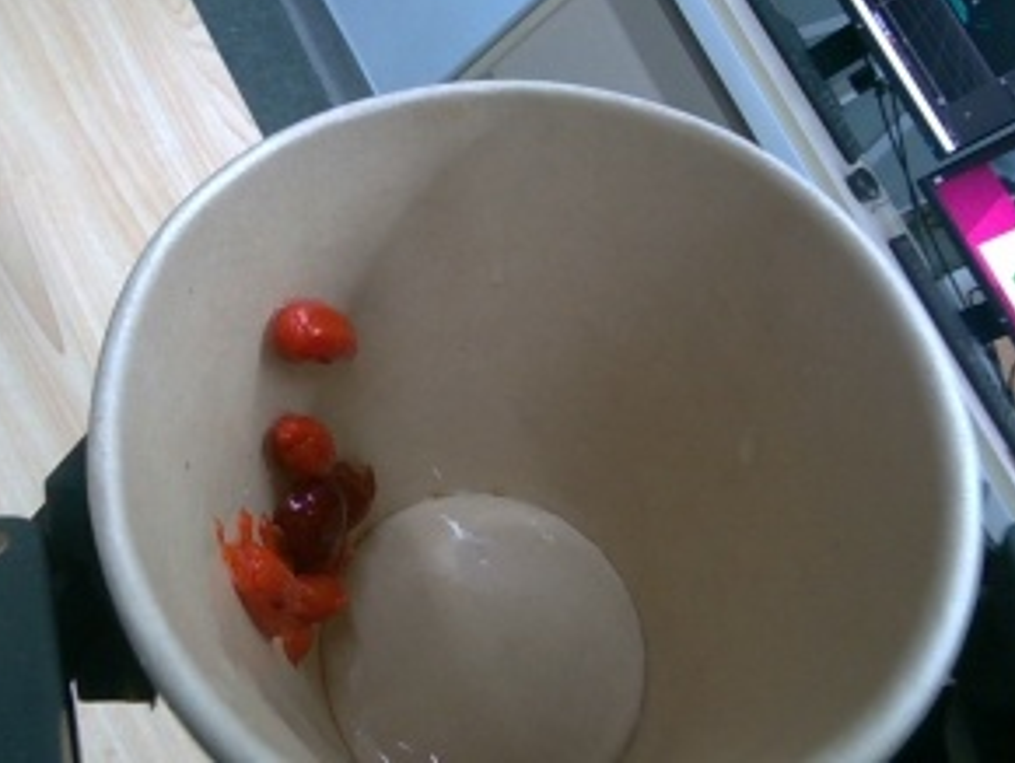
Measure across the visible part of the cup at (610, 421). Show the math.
Actual size ~ 7.8 cm
Edge pixels: (92, 421), (964, 421)
Size in the image = 964 - 92 = 872 px
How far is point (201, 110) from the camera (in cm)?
45.6
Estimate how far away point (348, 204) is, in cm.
9.7
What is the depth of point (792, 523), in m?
0.087
